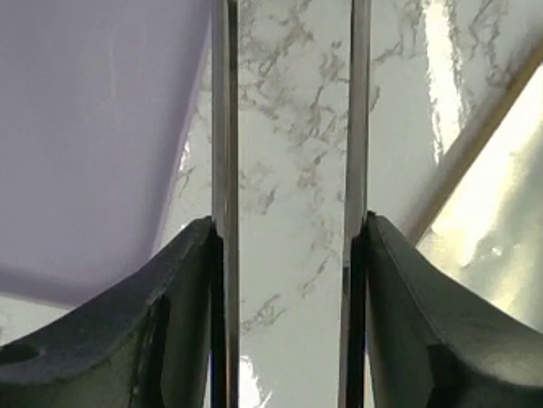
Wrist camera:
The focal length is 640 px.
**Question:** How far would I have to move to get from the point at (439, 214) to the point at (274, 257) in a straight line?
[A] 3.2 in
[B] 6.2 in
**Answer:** A

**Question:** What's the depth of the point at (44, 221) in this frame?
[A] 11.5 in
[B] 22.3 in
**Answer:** A

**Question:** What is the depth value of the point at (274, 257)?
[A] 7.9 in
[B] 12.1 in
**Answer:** B

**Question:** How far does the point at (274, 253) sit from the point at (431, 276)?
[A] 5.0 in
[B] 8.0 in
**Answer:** B

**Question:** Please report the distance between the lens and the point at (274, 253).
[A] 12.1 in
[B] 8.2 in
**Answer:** A

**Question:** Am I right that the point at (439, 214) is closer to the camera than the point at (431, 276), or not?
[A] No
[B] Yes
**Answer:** A

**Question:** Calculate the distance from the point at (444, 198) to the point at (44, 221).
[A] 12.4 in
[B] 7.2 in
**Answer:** B

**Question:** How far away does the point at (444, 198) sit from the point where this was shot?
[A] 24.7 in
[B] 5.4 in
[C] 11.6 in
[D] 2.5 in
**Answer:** C

